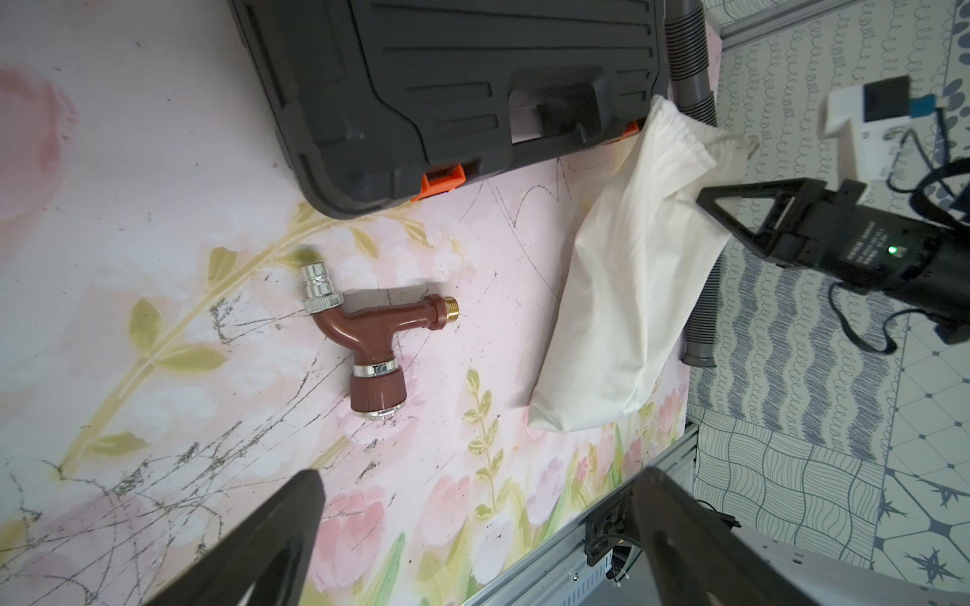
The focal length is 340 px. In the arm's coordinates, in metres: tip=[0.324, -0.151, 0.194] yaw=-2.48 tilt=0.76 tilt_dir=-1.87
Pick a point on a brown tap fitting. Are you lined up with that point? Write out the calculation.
Brown tap fitting: at (365, 329)
Where the gripper would land if it went straight down: (318, 358)
Error right in the image ≈ 0.025 m
Error up in the image ≈ 0.020 m
Image right, in the arm's axes = (cos(yaw), sin(yaw)) = (cos(-2.48), sin(-2.48)) = (-0.789, -0.614)
Image up, in the arm's axes = (-sin(yaw), cos(yaw)) = (0.614, -0.789)
Move = error right · image right + error up · image up = 0.025 · (-0.789, -0.614) + 0.020 · (0.614, -0.789) = (-0.007, -0.031) m
Goal = tip + move = (0.324, -0.151) + (-0.007, -0.031) = (0.317, -0.182) m
Length of the move = √((-0.007)² + (-0.031)²) = 0.032 m
Lined up (within 0.02 m)? 0.032 ≥ 0.02, so no
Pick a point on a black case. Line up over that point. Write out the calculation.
Black case: at (392, 81)
Where the gripper would land if it went straight down: (318, 358)
Error right in the image ≈ 0.018 m
Error up in the image ≈ 0.145 m
Image right, in the arm's axes = (cos(yaw), sin(yaw)) = (cos(-2.48), sin(-2.48)) = (-0.789, -0.614)
Image up, in the arm's axes = (-sin(yaw), cos(yaw)) = (0.614, -0.789)
Move = error right · image right + error up · image up = 0.018 · (-0.789, -0.614) + 0.145 · (0.614, -0.789) = (0.075, -0.125) m
Goal = tip + move = (0.324, -0.151) + (0.075, -0.125) = (0.399, -0.276) m
Length of the move = √(0.075² + (-0.125)²) = 0.146 m
Lined up before the move (within 0.02 m)? 0.146 ≥ 0.02, so no
